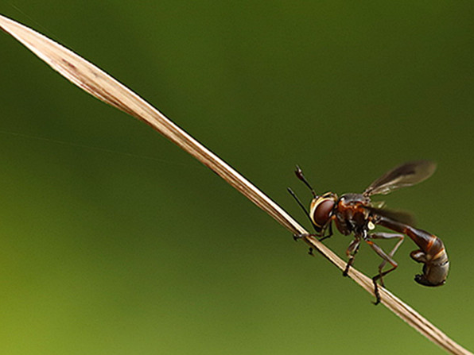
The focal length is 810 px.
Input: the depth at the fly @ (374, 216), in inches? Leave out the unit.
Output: 2.5
